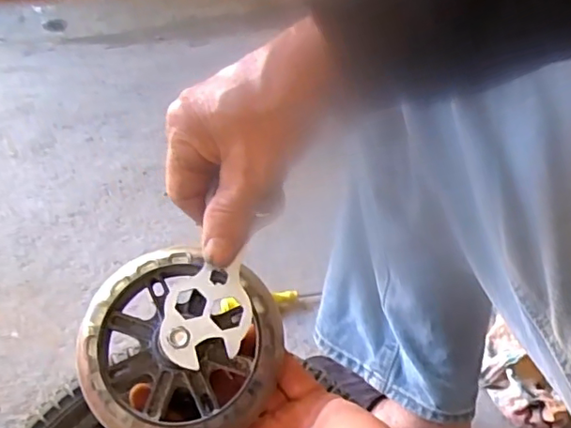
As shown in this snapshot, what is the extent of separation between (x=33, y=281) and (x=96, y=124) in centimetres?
46.5

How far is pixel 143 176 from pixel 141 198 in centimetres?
6.6

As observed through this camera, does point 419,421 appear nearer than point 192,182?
No

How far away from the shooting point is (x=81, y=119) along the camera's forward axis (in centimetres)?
119.8

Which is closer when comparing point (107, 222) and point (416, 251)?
point (416, 251)

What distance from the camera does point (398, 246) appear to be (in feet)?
1.611

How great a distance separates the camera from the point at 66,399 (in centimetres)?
44.0

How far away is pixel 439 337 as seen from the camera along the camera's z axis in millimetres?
503

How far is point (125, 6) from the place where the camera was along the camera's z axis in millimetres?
1789

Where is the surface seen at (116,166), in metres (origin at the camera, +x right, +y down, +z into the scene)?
(-0.316, -0.089, 1.065)

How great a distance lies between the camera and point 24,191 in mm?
994

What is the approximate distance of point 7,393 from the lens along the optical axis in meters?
0.689

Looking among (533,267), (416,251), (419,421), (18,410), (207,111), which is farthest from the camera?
(18,410)

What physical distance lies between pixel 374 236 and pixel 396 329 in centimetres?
9.3

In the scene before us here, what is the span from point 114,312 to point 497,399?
55.0 centimetres

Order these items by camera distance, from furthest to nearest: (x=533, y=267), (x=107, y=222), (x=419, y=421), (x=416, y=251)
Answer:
(x=107, y=222)
(x=419, y=421)
(x=416, y=251)
(x=533, y=267)

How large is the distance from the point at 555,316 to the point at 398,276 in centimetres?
16.5

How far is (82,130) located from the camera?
1.159m

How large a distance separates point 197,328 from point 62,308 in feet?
1.926

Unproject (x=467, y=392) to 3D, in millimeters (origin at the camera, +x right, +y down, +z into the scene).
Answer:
(168, 165, 525)

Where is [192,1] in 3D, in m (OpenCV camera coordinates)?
(-0.306, -0.703, 1.876)

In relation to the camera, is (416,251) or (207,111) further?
(416,251)

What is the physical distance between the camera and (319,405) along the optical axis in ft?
0.973
